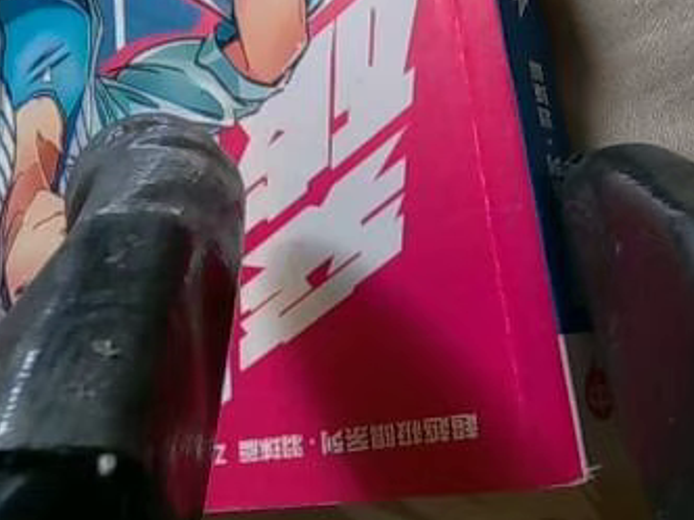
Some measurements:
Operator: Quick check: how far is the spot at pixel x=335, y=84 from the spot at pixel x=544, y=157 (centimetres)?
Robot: approximately 3.4cm
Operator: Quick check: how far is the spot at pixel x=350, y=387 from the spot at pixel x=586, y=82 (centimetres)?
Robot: approximately 5.1cm
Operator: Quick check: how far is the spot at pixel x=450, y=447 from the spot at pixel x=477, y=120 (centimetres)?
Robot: approximately 4.1cm
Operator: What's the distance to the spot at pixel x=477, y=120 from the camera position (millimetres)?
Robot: approximately 105mm
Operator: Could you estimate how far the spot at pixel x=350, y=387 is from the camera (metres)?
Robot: approximately 0.116m
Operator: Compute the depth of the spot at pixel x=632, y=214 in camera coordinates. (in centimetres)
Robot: approximately 9.0cm
